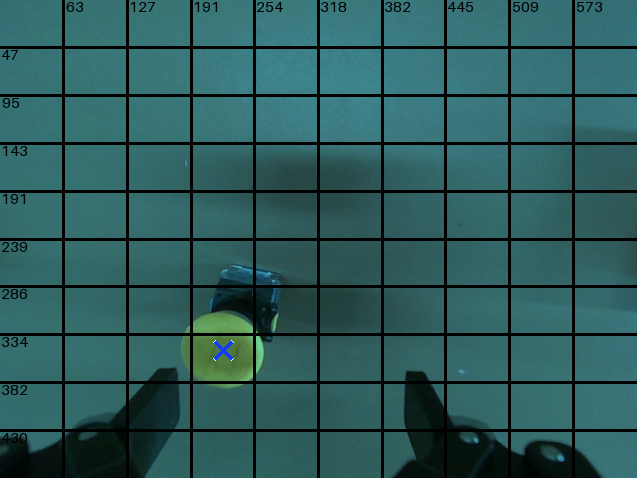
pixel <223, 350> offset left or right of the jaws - 0.034 metres left
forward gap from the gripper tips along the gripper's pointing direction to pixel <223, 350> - 0.016 metres
